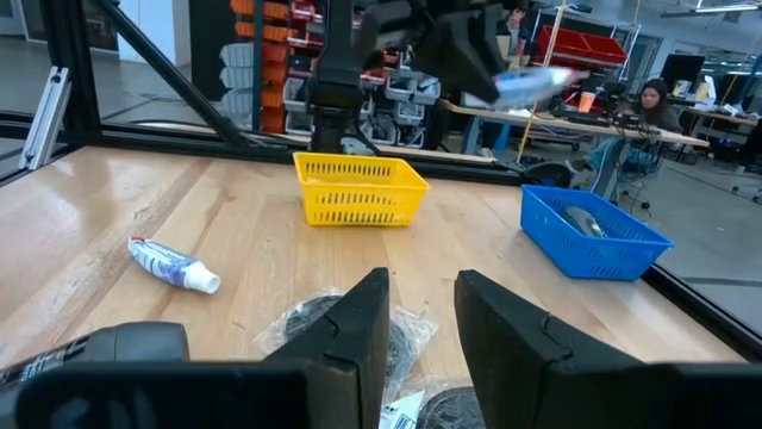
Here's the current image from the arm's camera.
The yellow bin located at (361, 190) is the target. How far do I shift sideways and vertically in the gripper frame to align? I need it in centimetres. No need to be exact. Left by 4 cm and down by 7 cm
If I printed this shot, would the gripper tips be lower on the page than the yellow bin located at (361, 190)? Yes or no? Yes
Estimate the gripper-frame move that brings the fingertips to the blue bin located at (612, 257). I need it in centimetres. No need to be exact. Right by 23 cm, down by 13 cm and forward by 27 cm
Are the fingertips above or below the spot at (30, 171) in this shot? Below
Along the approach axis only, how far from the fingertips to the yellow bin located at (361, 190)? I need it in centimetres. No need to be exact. 32 cm
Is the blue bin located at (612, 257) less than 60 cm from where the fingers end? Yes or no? Yes
